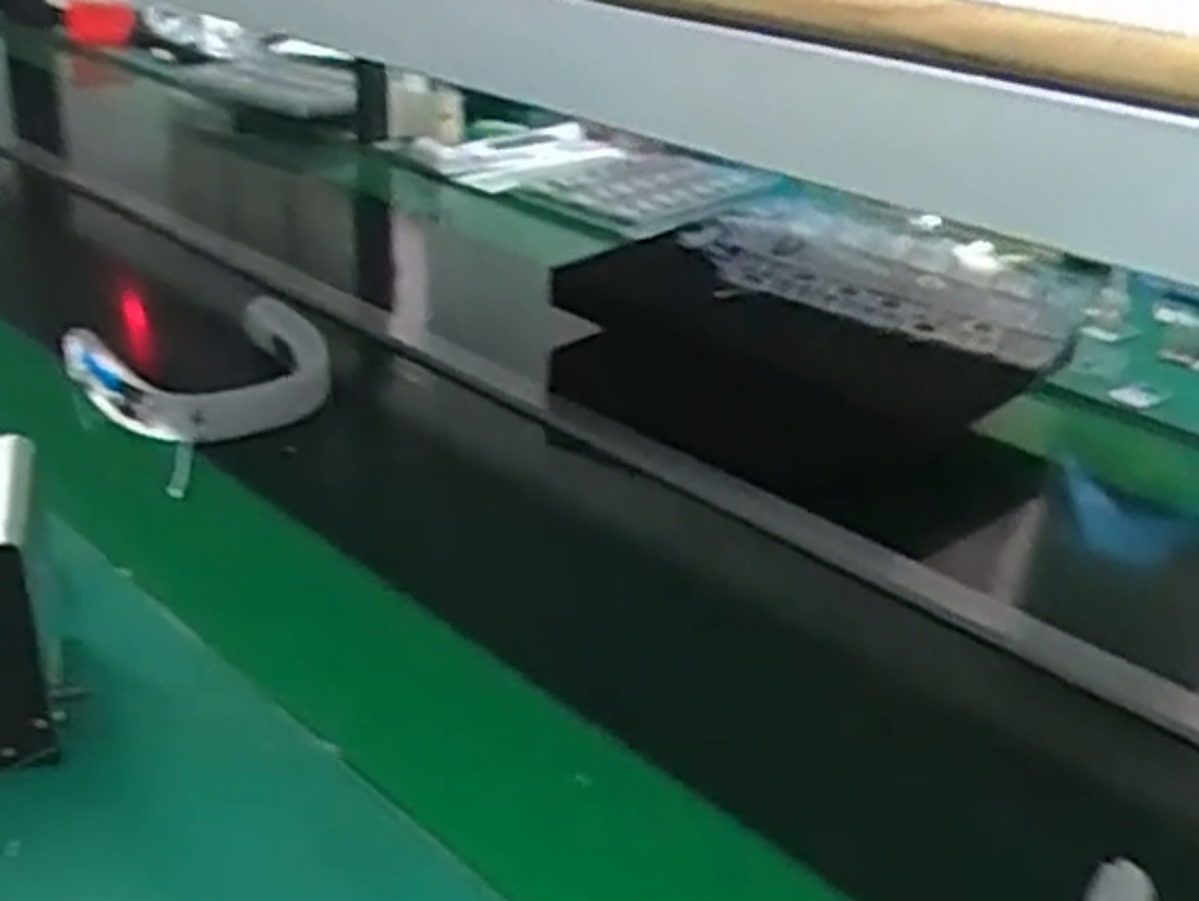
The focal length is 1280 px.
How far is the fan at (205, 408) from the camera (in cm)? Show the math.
Edge pixels: (85, 395), (329, 352)
Real span ≈ 21.9 cm
Span in pixels = sqrt((329 - 85)^2 + (395 - 352)^2) = 248 px
Distance from the camera = focal length * real span / span in pixels = 1280 * 21.9 / 248 = 113.0 cm
